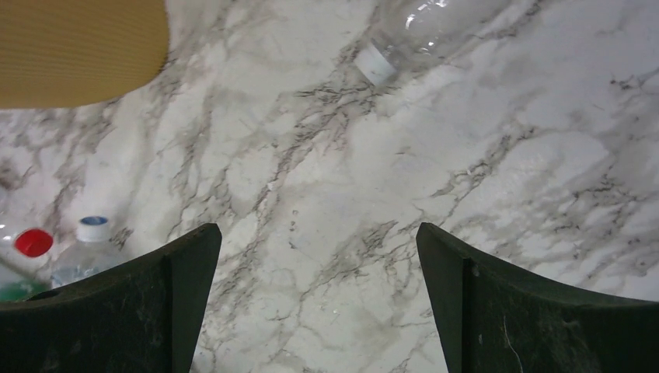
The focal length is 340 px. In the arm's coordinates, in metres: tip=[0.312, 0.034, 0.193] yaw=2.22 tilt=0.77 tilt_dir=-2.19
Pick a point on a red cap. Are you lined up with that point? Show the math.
Red cap: pixel (33, 244)
Going straight down, the gripper lands at: (375, 180)
Error right in the picture ≈ -0.387 m
Error up in the picture ≈ -0.080 m
Picture right, in the arm's axes = (cos(yaw), sin(yaw)) = (cos(2.22), sin(2.22)) = (-0.605, 0.797)
Picture up, in the arm's axes = (-sin(yaw), cos(yaw)) = (-0.797, -0.605)
Move = error right × picture right + error up × picture up = -0.387 × (-0.605, 0.797) + (-0.080) × (-0.797, -0.605) = (0.298, -0.260) m
Goal = tip + move = (0.312, 0.034) + (0.298, -0.260) = (0.610, -0.226) m
Distance to move = √(0.298² + (-0.260)²) = 0.395 m
Lined up (within 0.02 m)? 0.395 ≥ 0.02, so no
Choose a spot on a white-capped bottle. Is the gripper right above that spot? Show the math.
White-capped bottle: pixel (422, 30)
Going straight down, the gripper lands at: (375, 180)
Error right in the picture ≈ 0.039 m
Error up in the picture ≈ 0.130 m
Picture right, in the arm's axes = (cos(yaw), sin(yaw)) = (cos(2.22), sin(2.22)) = (-0.605, 0.797)
Picture up, in the arm's axes = (-sin(yaw), cos(yaw)) = (-0.797, -0.605)
Move = error right × picture right + error up × picture up = 0.039 × (-0.605, 0.797) + 0.130 × (-0.797, -0.605) = (-0.127, -0.048) m
Goal = tip + move = (0.312, 0.034) + (-0.127, -0.048) = (0.185, -0.014) m
Distance to move = √((-0.127)² + (-0.048)²) = 0.136 m
Lined up (within 0.02 m)? 0.136 ≥ 0.02, so no
